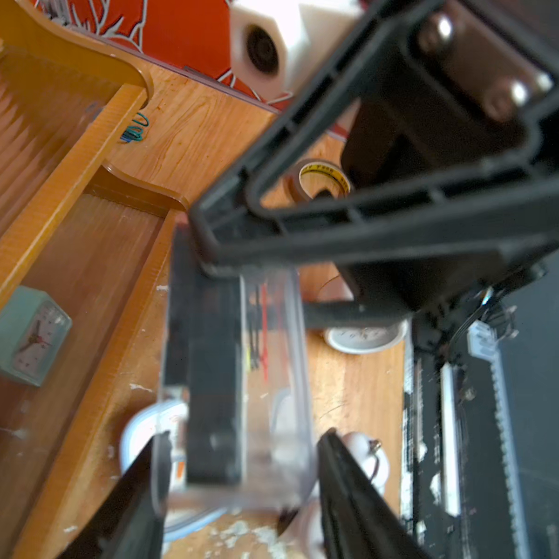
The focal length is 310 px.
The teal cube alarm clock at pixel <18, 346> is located 211 mm from the end effector's fingertips.
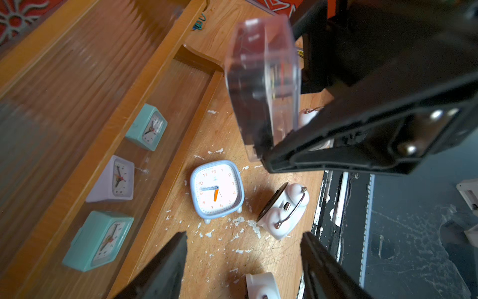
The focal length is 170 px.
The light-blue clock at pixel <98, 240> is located 221 mm from the end effector's fingertips.
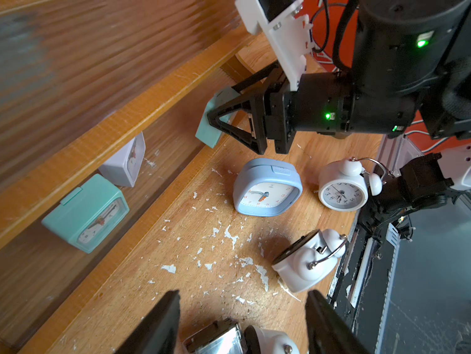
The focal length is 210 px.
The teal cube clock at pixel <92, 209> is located 172 mm from the end effector's fingertips.
